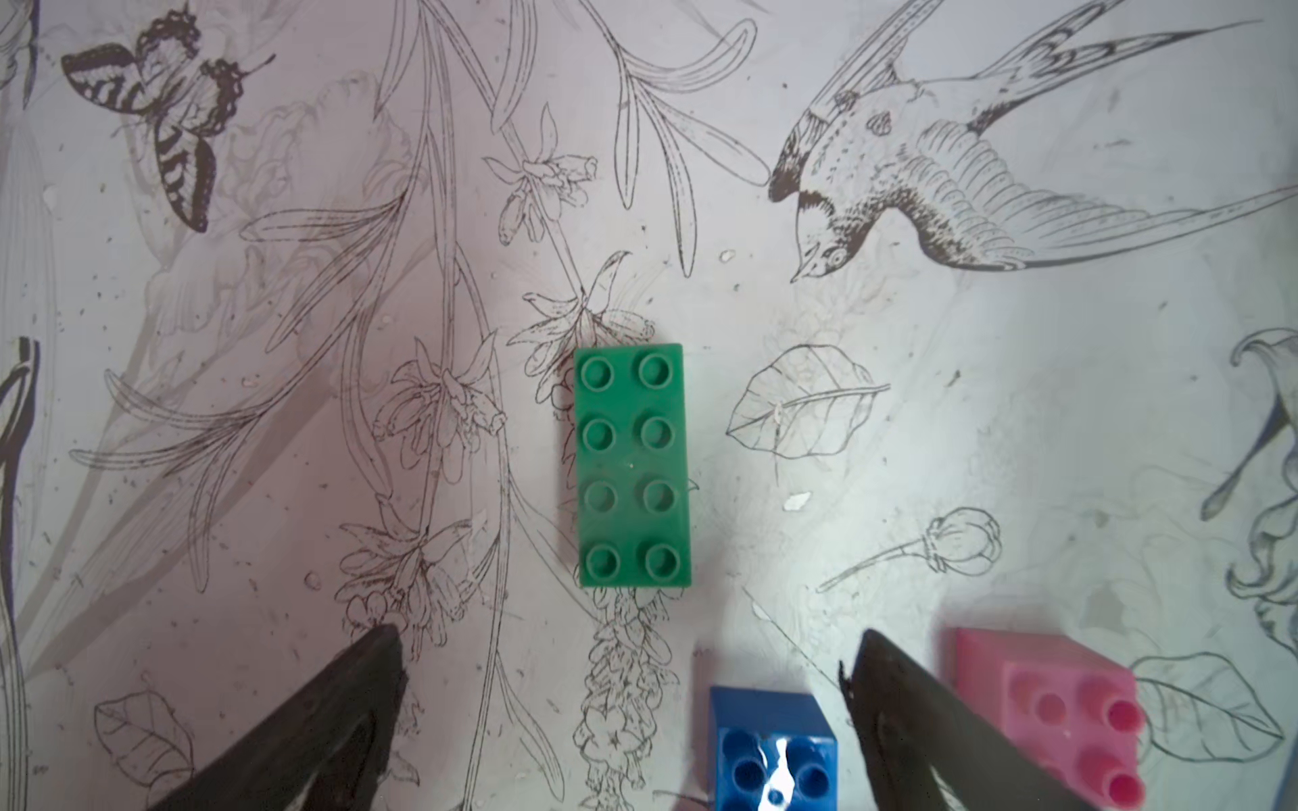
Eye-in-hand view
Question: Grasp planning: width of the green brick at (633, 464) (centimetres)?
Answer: 3.1 cm

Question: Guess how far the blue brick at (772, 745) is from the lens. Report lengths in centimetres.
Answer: 12.1 cm

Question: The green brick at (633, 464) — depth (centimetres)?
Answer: 12.7 cm

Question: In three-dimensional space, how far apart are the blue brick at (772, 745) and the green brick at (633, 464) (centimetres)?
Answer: 7.9 cm

